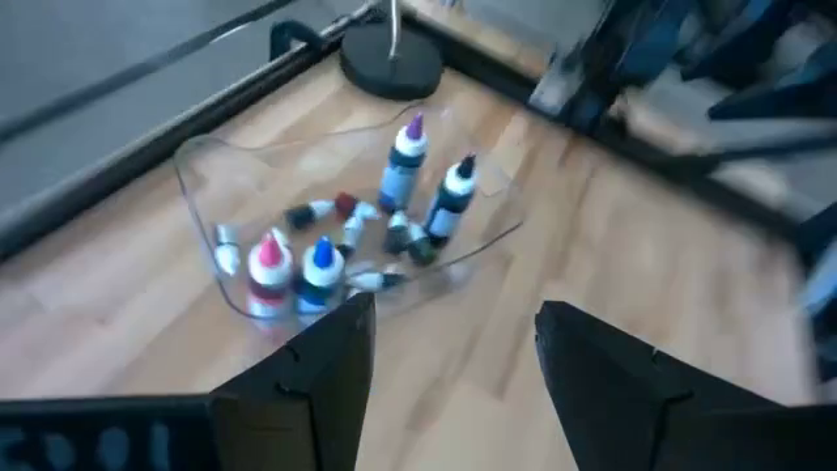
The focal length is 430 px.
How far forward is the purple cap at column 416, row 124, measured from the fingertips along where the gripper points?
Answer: 30.6 cm.
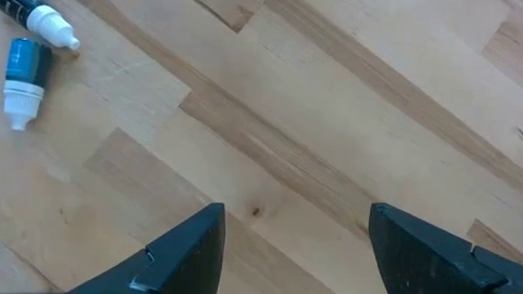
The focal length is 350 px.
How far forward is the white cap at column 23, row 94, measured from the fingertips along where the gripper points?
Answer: 8.9 cm.
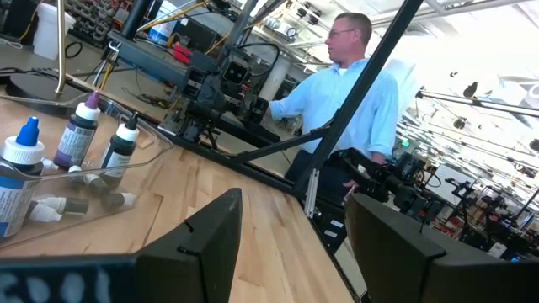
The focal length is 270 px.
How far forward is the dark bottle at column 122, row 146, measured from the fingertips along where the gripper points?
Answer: 21.4 cm.
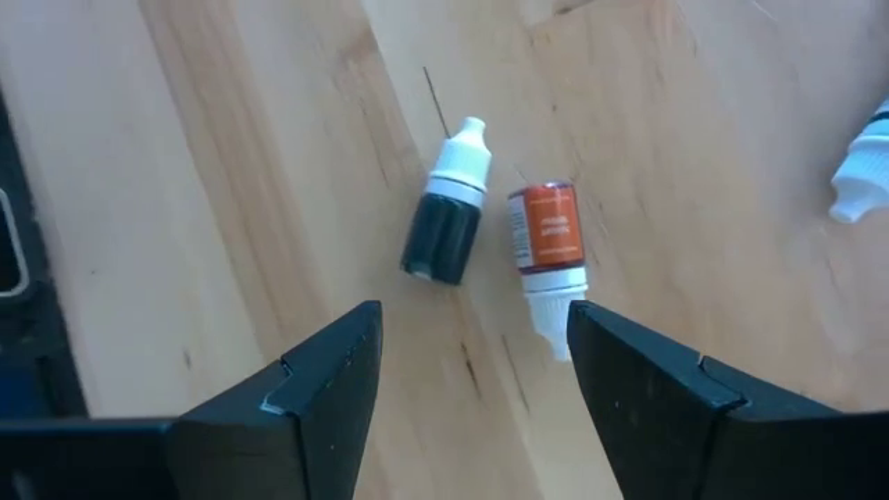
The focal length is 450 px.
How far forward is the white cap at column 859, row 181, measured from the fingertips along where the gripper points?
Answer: 1.6 cm.
